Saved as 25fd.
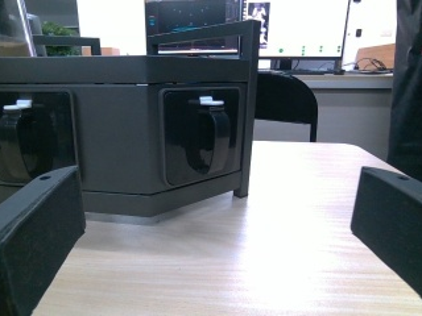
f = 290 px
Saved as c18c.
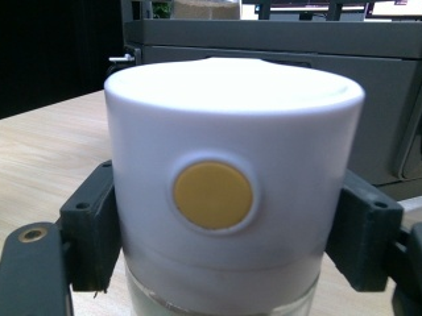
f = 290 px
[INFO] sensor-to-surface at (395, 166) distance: 207 millimetres
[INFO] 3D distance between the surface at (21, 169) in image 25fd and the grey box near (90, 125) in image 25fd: 58 millimetres
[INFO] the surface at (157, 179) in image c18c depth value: 58 millimetres
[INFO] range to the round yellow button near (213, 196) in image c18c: 56 millimetres
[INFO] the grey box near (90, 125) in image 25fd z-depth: 206 millimetres
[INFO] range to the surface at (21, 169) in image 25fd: 197 millimetres
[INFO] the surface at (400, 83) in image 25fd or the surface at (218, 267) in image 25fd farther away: the surface at (400, 83) in image 25fd
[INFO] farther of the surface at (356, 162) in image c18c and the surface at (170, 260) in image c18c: the surface at (356, 162) in image c18c
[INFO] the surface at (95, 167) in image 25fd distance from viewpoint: 214 millimetres
